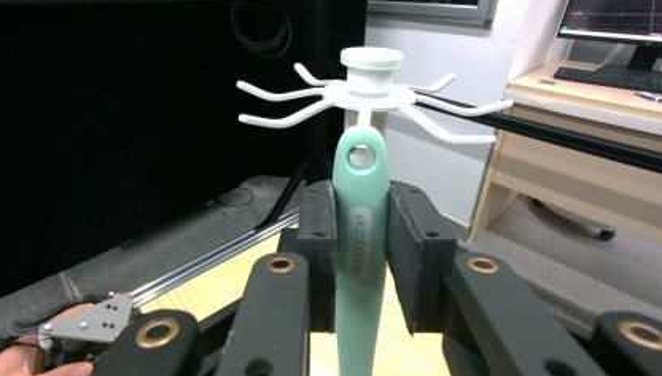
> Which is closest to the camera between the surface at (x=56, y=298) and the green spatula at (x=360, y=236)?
green spatula at (x=360, y=236)
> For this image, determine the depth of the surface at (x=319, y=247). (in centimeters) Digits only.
7.6
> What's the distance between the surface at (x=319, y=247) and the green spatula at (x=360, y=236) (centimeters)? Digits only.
3.8
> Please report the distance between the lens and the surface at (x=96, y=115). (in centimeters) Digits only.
113.0
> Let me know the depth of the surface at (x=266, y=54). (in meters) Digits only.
1.491
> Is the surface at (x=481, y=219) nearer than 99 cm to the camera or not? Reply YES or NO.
NO
